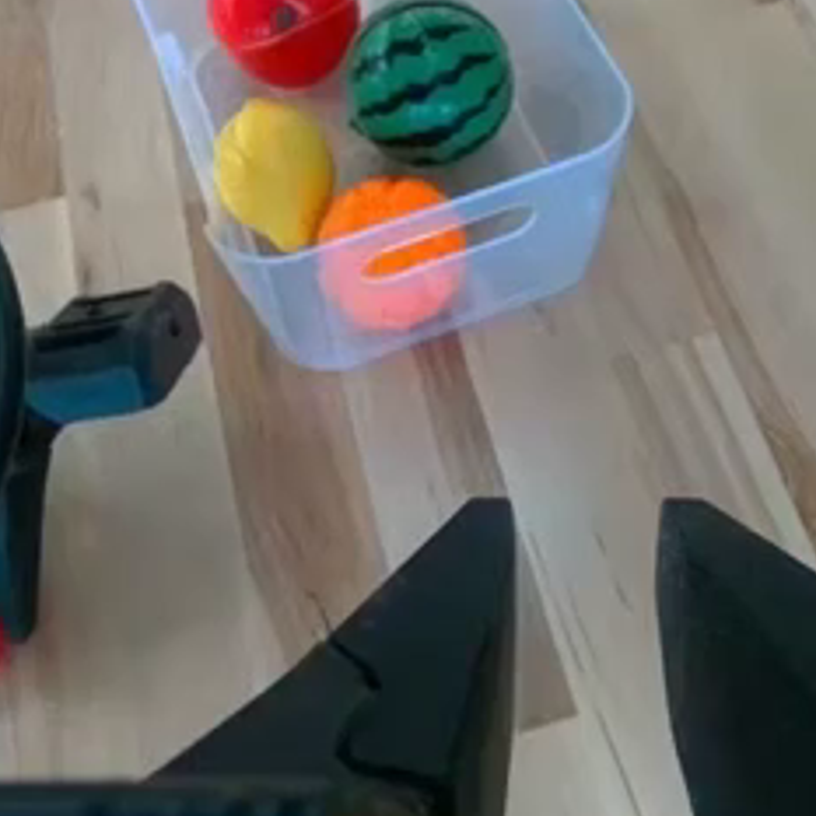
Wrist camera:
the lemon at <271, 155> grasp width	4.3 cm.
spatial distance the lemon at <271, 155> to the striped watermelon at <429, 64>	6.3 cm.
viewer distance to the striped watermelon at <429, 64>	39.6 cm.
